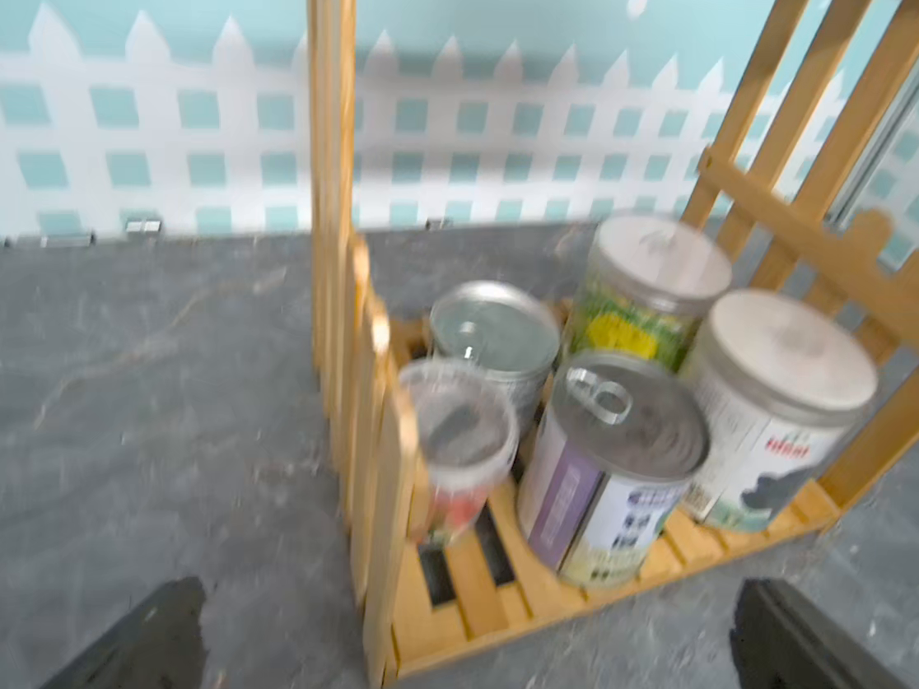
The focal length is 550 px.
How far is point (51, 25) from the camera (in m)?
0.389
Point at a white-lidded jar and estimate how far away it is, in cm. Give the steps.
Location: (781, 375)
Endpoints: (686, 511), (819, 313)
Size in pixels = √((819 − 686)² + (511 − 313)²) = 239 px
Actual size ≈ 12.5 cm
Distance from the camera = focal length × actual size / size in pixels = 550 × 12.5 / 239 = 28.8 cm
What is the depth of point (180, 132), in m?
0.457
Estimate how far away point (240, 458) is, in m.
0.322
